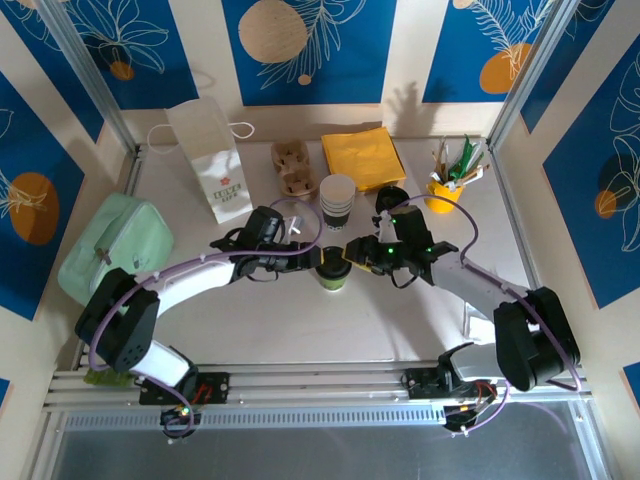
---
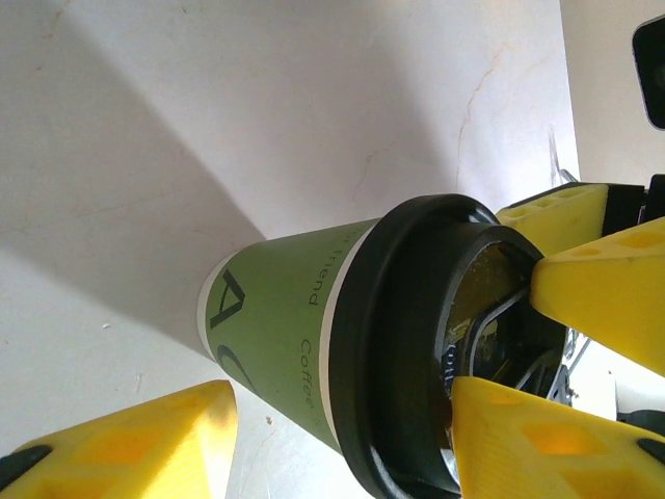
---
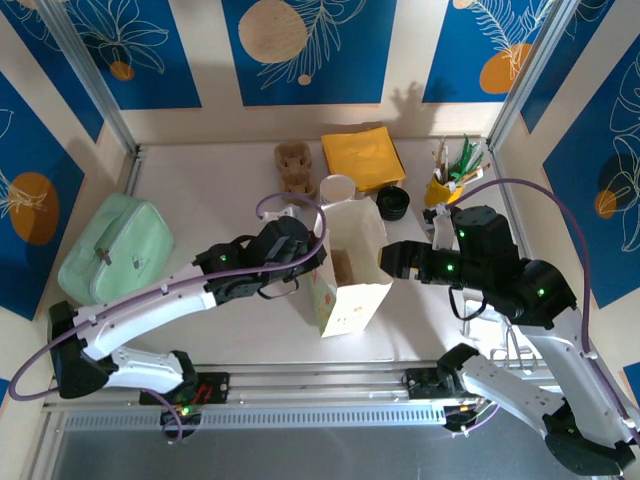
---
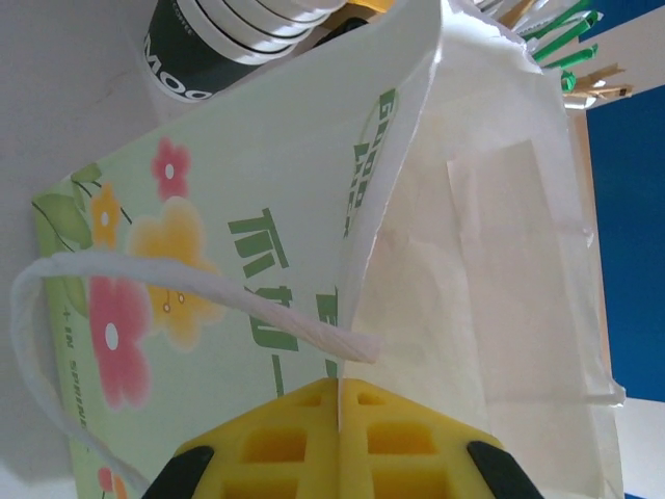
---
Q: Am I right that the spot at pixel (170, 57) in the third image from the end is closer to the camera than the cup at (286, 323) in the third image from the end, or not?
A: no
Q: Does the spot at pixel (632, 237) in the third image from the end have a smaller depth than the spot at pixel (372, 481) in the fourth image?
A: no
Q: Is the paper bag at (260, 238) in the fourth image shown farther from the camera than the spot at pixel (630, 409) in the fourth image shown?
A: no
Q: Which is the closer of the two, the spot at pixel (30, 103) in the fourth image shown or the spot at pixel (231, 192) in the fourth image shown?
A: the spot at pixel (231, 192) in the fourth image shown
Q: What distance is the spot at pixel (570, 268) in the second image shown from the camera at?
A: about 113 millimeters
